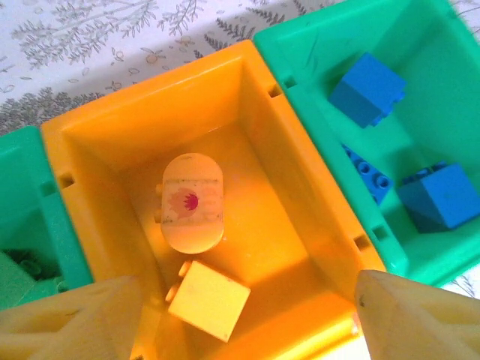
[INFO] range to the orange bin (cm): 17
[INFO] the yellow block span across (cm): 4
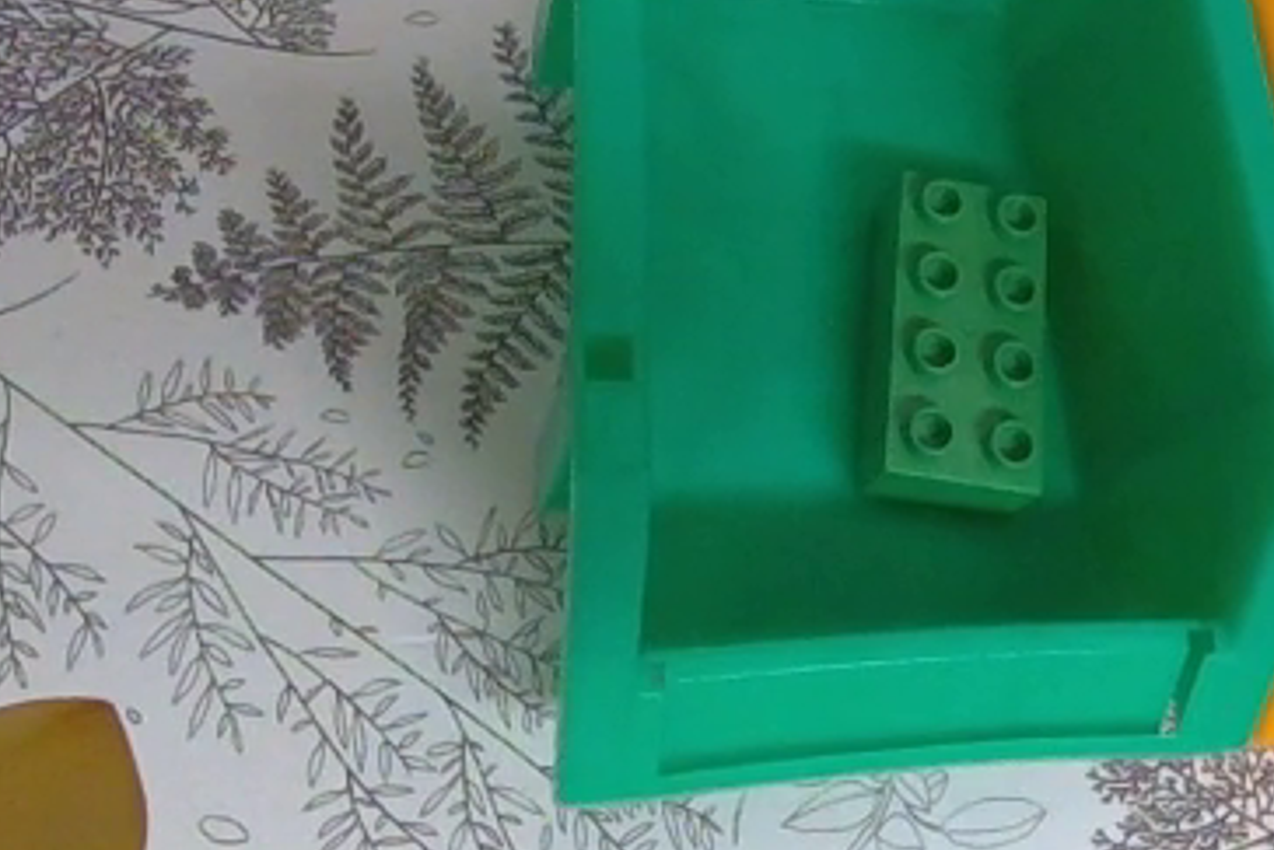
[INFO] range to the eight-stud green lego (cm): 27
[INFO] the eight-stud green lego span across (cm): 3
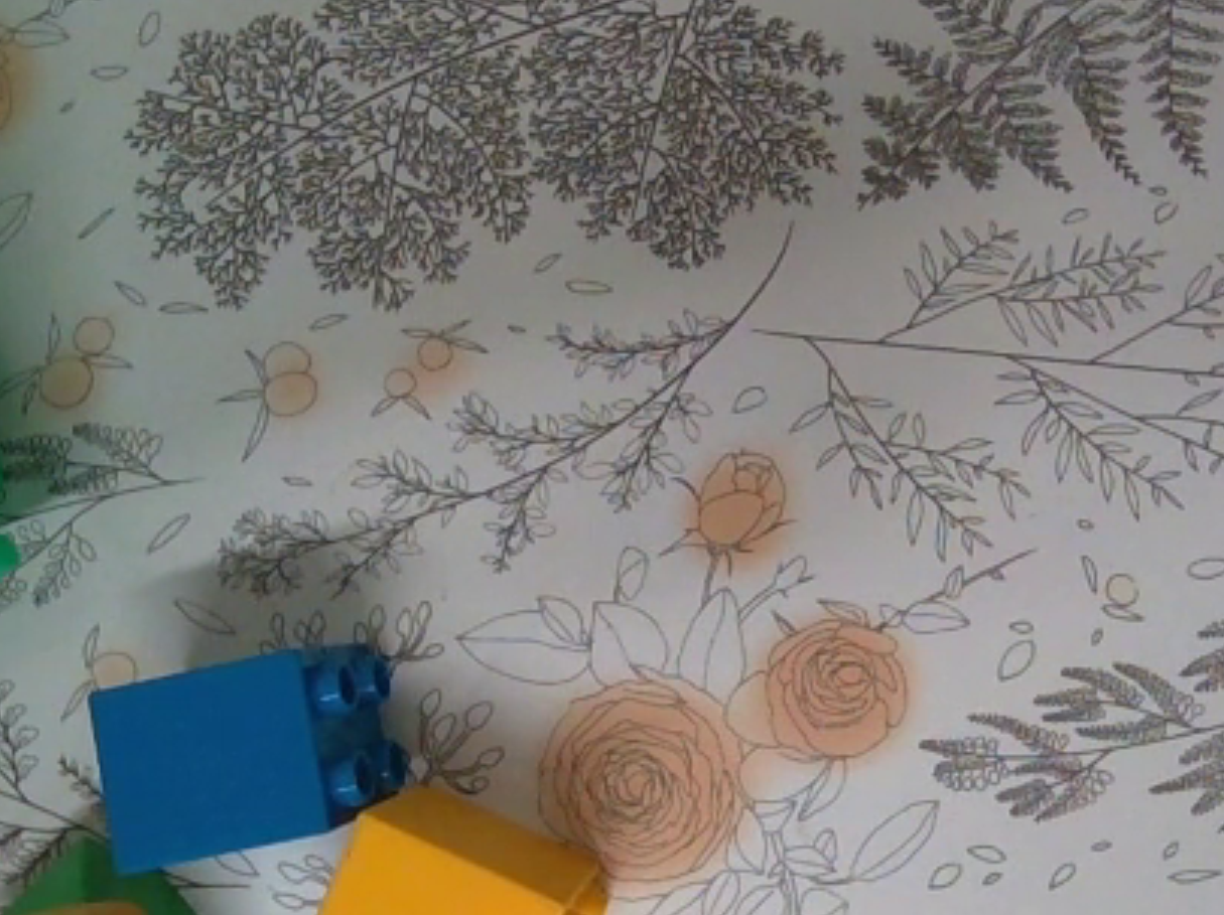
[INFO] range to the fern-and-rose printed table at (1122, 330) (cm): 22
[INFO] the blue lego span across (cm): 3
